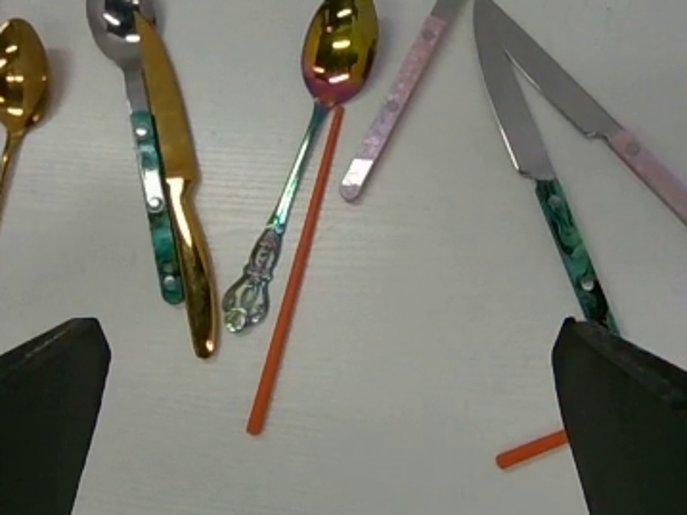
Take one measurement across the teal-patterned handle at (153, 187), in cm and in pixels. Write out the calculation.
True size ≈ 11.4 cm
Endpoints: (140, 112), (174, 302)
Apparent size = √((174 - 140)² + (302 - 112)²) = 193 px
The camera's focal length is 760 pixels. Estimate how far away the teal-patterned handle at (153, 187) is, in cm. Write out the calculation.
Distance from the camera = focal length · true size / apparent size = 760 · 11.4 / 193 = 44.9 cm
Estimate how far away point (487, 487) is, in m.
0.37
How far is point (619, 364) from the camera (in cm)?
11.5
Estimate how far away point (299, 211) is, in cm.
42.3
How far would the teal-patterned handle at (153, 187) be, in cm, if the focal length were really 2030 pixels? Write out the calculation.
Distance from the camera = focal length · true size / apparent size = 2030 · 11.4 / 193 = 119.9 cm
